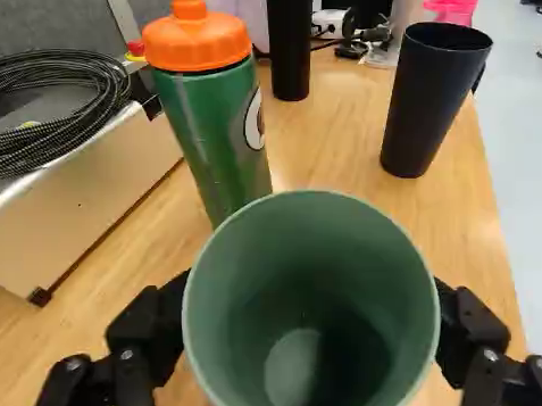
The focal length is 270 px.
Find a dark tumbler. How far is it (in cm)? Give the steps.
Position in the image: (432, 96)
Edges: (394, 86), (458, 112)
Span in pixels = sqrt((458 - 394)^2 + (112 - 86)^2) = 69 px
Real span ≈ 7.5 cm
Distance = focal length * real span / span in pixels = 270 * 7.5 / 69 = 29.3 cm
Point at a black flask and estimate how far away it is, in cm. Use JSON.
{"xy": [288, 21], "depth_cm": 41.5}
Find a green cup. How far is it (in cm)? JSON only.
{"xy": [307, 254], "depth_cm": 15.6}
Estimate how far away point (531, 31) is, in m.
3.134
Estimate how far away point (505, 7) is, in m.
3.866
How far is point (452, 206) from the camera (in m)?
0.342
